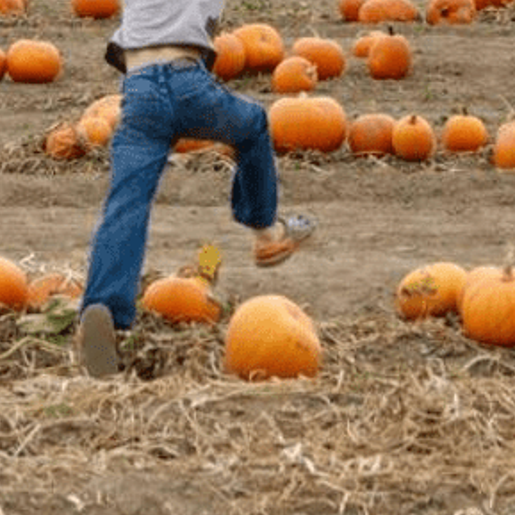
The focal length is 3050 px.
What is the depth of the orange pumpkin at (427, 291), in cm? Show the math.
Opposite edges: (395, 291), (463, 291)
Actual size ≈ 24.7 cm
Size in pixels = 463 − 395 = 68 px
Distance from the camera = focal length × actual size / size in pixels = 3050 × 24.7 / 68 = 1107.9 cm
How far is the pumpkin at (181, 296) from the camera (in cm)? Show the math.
Opposite edges: (141, 302), (220, 304)
Actual size ≈ 29.0 cm
Size in pixels = √((220 − 141)² + (304 − 302)²) = 79 px
Distance from the camera = focal length × actual size / size in pixels = 3050 × 29.0 / 79 = 1119.6 cm
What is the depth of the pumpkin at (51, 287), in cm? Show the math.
Opposite edges: (27, 300), (81, 282)
Actual size ≈ 21.5 cm
Size in pixels = √((81 − 27)² + (300 − 282)²) = 57 px
Distance from the camera = focal length × actual size / size in pixels = 3050 × 21.5 / 57 = 1150.4 cm
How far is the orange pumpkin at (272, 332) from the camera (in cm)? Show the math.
Opposite edges: (223, 341), (321, 342)
Actual size ≈ 32.1 cm
Size in pixels = √((321 − 223)² + (342 − 341)²) = 98 px
Distance from the camera = focal length × actual size / size in pixels = 3050 × 32.1 / 98 = 999.0 cm
